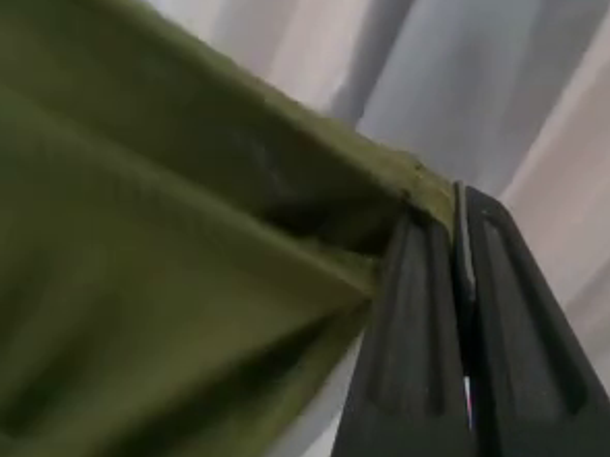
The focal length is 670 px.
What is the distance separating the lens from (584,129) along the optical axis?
0.98 m

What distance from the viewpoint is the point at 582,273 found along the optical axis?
3.547 feet

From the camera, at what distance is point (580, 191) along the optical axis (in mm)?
1027

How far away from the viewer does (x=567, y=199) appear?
3.429 ft

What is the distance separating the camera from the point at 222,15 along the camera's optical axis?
128.6cm

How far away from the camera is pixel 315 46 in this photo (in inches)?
47.82

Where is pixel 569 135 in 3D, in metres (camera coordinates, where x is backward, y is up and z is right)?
(-0.997, 0.145, 0.411)

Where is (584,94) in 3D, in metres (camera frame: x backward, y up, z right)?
(-0.959, 0.202, 0.419)

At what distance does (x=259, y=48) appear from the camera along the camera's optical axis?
129.1 centimetres

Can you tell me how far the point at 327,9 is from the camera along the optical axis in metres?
1.17

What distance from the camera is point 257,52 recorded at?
1.30 metres
